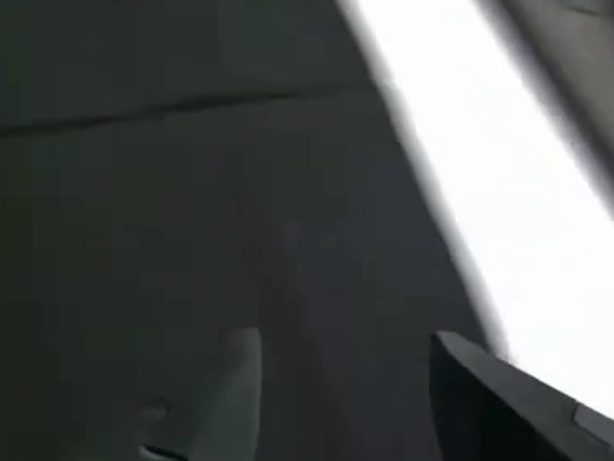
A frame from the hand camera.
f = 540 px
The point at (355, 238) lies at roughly 282 millimetres from the camera.
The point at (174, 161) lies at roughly 260 millimetres from the camera.
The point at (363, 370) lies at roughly 257 millimetres from the camera.
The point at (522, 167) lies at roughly 347 millimetres from the camera.
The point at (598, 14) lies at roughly 2117 millimetres from the camera.
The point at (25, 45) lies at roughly 254 millimetres from the camera.
